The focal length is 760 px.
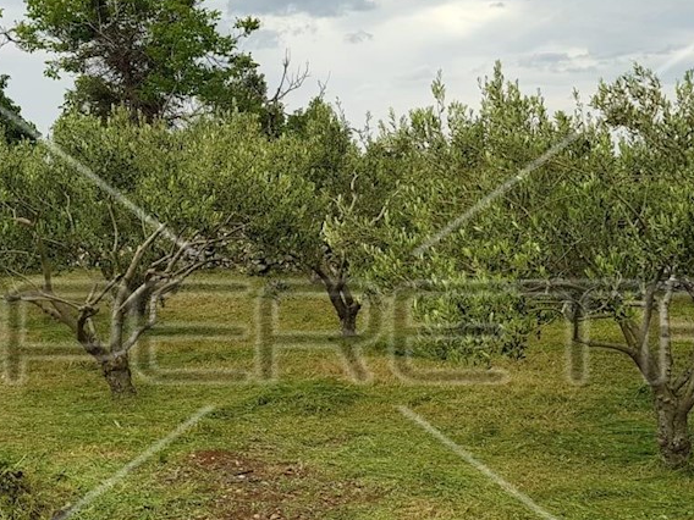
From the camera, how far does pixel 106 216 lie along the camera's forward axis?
20816 millimetres

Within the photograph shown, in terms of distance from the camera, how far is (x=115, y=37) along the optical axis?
4540cm

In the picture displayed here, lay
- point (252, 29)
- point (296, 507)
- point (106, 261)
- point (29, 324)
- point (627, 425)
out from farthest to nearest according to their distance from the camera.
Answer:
point (252, 29) > point (29, 324) > point (106, 261) > point (627, 425) > point (296, 507)

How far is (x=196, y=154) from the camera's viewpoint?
19.9 m

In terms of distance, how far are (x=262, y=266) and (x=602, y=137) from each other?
2320cm

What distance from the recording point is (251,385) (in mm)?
20625

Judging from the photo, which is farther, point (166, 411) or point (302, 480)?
point (166, 411)

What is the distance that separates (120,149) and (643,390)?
600 inches

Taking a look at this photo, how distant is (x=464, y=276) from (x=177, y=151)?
38.5ft

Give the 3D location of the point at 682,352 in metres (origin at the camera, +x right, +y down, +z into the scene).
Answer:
(10.44, 2.95, 24.33)

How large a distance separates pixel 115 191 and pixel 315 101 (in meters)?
9.62

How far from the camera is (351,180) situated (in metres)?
25.7

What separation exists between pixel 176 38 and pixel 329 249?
25331 mm

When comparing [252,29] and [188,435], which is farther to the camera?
[252,29]

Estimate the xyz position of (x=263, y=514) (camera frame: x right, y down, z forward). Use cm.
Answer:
(-133, 404, 1171)

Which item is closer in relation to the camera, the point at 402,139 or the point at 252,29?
the point at 402,139

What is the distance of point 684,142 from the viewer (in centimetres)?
1510

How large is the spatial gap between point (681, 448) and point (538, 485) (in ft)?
10.7

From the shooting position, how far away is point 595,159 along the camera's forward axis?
14085mm

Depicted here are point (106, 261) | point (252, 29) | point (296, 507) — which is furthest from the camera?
point (252, 29)

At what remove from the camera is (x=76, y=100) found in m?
46.8

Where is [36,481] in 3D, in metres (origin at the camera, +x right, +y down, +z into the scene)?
(-5.25, 3.74, 12.33)

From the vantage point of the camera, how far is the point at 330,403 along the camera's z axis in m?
18.9
